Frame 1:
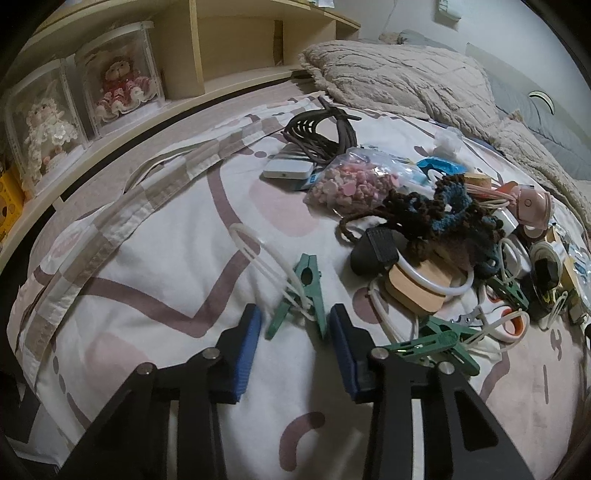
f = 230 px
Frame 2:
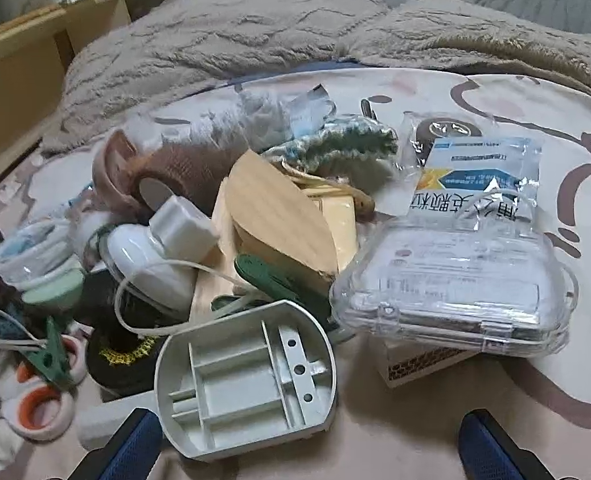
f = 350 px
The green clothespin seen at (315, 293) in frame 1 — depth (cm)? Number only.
11.9
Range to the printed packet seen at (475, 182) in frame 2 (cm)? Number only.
15.9
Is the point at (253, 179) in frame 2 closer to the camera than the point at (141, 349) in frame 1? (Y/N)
N
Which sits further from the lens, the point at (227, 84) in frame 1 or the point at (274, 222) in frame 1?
point at (227, 84) in frame 1
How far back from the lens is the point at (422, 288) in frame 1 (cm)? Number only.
12.5
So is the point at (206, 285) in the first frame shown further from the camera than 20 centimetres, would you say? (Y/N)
N
